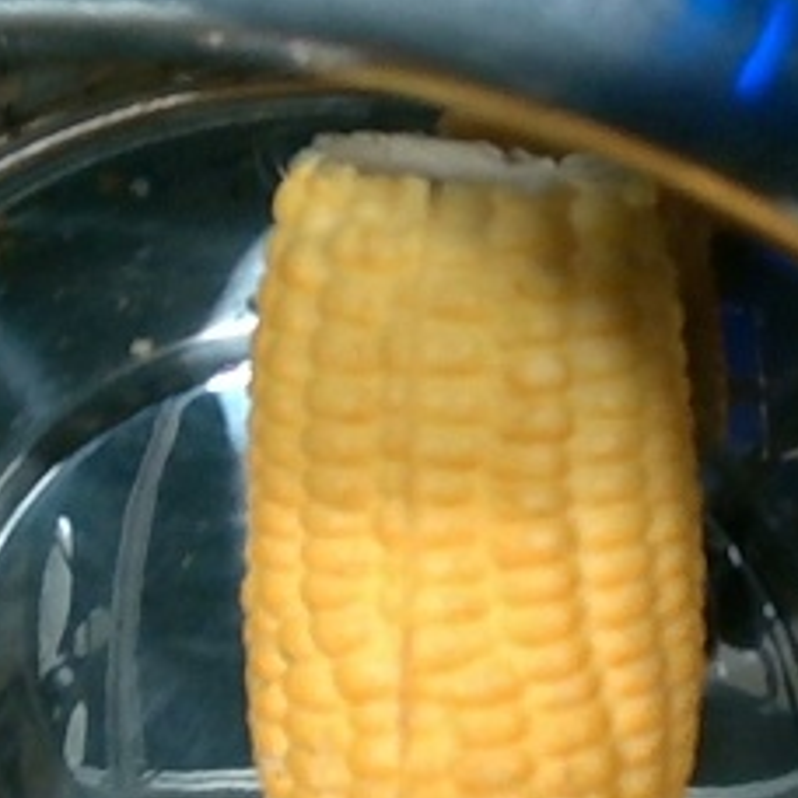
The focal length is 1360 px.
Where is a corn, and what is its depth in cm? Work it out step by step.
Pixel: (477, 642)
Edges: (250, 691), (698, 691)
Size in the image = 698 − 250 = 448 px
True size ≈ 4.3 cm
Depth = focal length × true size ÷ size in the image = 1360 × 4.3 ÷ 448 = 13.1 cm
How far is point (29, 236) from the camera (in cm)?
17.2
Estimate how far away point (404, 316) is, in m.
0.116
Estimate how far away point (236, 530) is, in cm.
19.2
